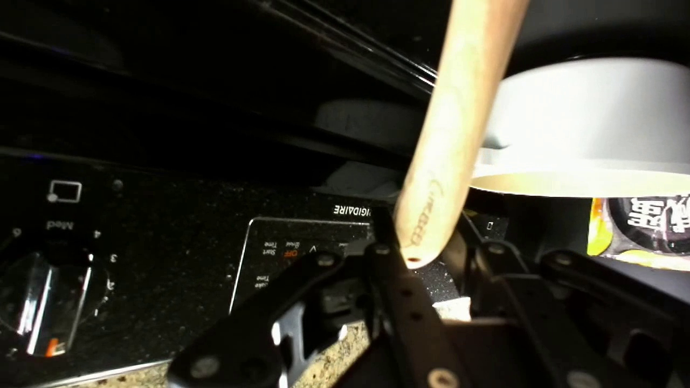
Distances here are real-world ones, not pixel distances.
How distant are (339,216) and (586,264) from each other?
0.864 feet

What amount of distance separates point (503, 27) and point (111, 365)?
0.959 feet

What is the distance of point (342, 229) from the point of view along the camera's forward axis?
0.377m

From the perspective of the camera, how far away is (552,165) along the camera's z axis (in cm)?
35.8

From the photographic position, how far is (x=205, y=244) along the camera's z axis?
0.279 meters

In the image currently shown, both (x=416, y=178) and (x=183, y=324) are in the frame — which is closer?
(x=416, y=178)

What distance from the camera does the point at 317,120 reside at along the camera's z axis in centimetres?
37.1

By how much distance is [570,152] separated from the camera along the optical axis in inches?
13.88

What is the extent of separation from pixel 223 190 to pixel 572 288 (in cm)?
22.7

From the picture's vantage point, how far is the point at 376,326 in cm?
10.7

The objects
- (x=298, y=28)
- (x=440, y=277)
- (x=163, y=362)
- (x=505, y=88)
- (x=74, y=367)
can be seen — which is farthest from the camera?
(x=440, y=277)

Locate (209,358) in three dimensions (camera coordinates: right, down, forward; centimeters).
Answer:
(-2.8, 3.4, 8.1)

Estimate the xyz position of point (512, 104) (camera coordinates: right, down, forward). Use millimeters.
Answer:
(168, -92, 402)

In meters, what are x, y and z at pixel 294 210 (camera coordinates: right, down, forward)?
(-0.045, 0.013, 0.329)

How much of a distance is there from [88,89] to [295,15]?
0.165 m

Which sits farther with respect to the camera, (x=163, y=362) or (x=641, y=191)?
(x=641, y=191)

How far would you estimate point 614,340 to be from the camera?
4.20 inches

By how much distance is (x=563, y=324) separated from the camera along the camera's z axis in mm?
86

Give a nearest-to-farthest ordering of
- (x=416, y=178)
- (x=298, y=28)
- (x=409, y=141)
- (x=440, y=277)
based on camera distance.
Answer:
1. (x=416, y=178)
2. (x=298, y=28)
3. (x=409, y=141)
4. (x=440, y=277)

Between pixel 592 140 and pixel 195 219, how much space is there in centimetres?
33.5

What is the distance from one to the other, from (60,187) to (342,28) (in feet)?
0.835

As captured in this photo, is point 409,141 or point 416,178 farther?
point 409,141

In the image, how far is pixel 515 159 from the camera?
1.250ft
